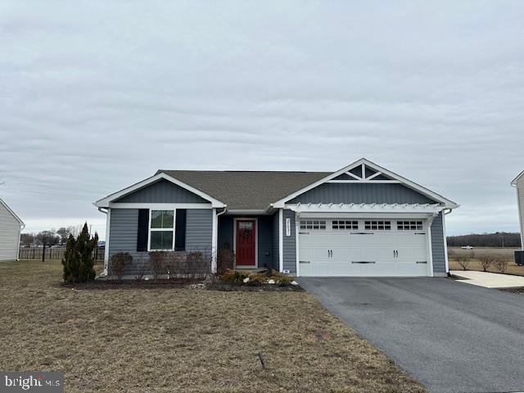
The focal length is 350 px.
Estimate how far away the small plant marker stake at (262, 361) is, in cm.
450.8
